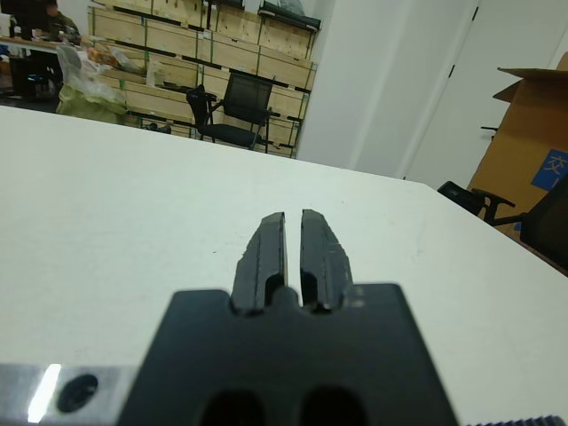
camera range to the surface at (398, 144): 248cm
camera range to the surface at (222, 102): 215cm
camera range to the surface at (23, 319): 14cm
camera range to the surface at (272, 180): 43cm
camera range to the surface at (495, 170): 150cm
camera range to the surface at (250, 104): 213cm
